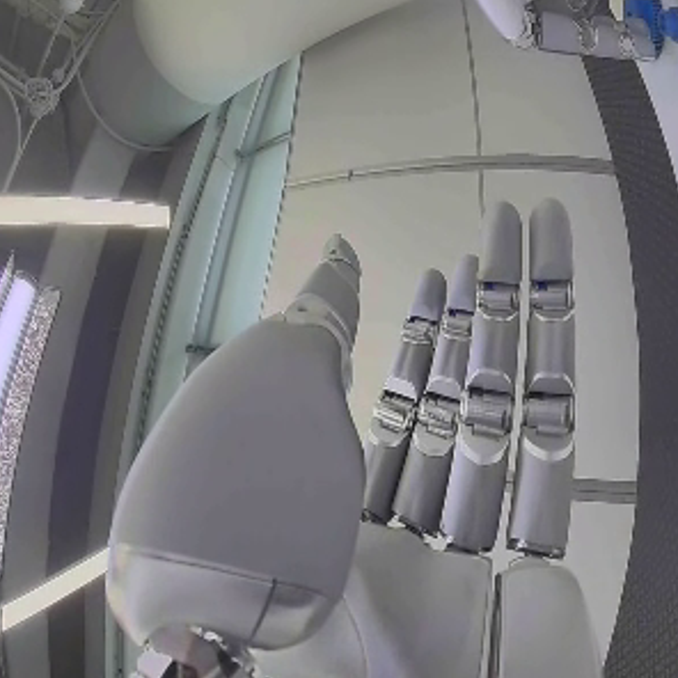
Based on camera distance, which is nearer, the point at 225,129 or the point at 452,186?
the point at 452,186

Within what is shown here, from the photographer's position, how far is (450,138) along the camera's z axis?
88.4cm

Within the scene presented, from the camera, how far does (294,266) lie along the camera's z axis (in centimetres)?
112.5

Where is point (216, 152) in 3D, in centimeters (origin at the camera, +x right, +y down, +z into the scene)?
(-78.4, -96.9, 178.8)

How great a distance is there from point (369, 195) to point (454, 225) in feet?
0.991

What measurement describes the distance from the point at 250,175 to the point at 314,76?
2.724 ft

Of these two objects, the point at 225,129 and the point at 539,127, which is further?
the point at 225,129

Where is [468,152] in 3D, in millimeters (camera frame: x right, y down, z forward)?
(400, -459, 853)

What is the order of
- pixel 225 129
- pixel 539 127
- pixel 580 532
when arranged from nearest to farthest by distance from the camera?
pixel 580 532 → pixel 539 127 → pixel 225 129

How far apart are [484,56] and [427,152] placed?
0.377m

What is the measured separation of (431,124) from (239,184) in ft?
4.717

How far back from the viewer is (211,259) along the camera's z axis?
6.436 ft

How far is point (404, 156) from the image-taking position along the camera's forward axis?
95.6cm

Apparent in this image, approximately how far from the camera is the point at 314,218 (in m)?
1.109

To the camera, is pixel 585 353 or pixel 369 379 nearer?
pixel 585 353

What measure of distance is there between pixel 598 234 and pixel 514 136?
34.1cm

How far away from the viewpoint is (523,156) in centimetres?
77.1

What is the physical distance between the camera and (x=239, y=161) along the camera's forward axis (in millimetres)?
2006

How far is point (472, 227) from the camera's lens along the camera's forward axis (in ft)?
2.721

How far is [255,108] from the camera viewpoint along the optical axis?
2.027 metres

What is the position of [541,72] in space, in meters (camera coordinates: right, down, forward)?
(0.663, -0.689, 0.749)

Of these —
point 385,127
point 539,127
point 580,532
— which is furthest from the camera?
point 385,127

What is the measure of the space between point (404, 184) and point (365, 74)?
0.470m
